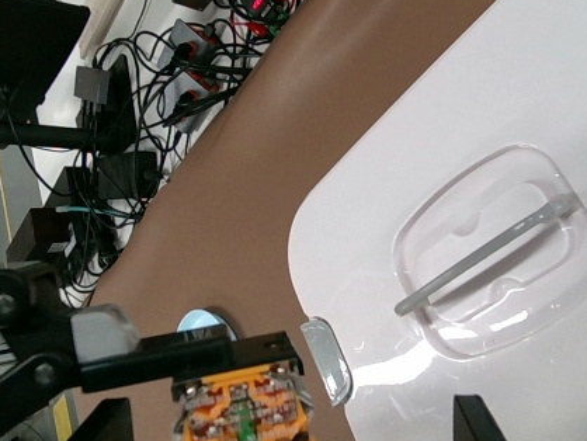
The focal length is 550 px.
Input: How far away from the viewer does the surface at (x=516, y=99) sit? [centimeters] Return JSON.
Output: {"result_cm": 28.8}
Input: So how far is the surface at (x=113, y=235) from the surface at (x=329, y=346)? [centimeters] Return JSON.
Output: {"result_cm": 81.6}
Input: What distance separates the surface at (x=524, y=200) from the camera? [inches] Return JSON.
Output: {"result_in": 11.3}
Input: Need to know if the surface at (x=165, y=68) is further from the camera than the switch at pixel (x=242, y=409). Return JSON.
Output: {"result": true}
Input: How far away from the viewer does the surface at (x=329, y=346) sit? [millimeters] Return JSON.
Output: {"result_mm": 394}
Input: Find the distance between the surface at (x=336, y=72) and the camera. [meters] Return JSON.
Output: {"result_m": 0.602}
